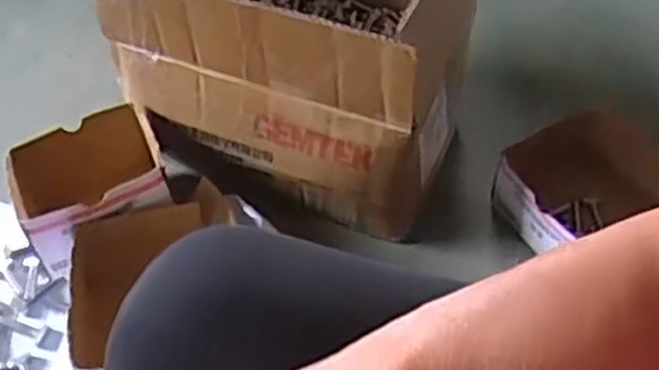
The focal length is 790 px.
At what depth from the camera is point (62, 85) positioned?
0.977 metres

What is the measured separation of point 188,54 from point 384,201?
0.799 ft

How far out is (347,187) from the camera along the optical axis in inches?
31.41

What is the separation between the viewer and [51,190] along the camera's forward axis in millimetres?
841

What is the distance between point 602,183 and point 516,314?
59.8 centimetres

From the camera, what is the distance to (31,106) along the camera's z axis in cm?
97.4

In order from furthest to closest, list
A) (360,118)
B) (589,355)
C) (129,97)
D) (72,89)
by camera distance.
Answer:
(72,89) > (129,97) > (360,118) > (589,355)

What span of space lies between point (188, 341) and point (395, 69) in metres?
0.358

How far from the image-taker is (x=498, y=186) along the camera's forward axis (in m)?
0.850

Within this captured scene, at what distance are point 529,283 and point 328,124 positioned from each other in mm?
446

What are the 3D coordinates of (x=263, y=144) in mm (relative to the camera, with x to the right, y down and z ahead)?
(-68, -42, 802)

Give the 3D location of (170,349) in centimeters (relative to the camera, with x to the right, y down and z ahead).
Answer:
(-7.2, 7.4, 35.9)

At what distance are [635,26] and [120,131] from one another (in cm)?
71.5

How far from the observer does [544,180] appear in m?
0.854

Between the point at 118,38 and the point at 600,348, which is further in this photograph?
the point at 118,38

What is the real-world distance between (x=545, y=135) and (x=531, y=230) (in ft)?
0.336

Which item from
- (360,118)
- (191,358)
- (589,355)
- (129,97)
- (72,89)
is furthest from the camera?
(72,89)

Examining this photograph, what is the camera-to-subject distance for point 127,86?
822 mm

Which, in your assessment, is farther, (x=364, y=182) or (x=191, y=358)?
(x=364, y=182)

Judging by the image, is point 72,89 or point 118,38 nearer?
point 118,38

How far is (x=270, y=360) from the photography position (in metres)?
0.379

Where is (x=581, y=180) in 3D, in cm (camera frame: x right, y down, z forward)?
(26.5, -0.6, 86.0)

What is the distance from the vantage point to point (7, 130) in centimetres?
96.1
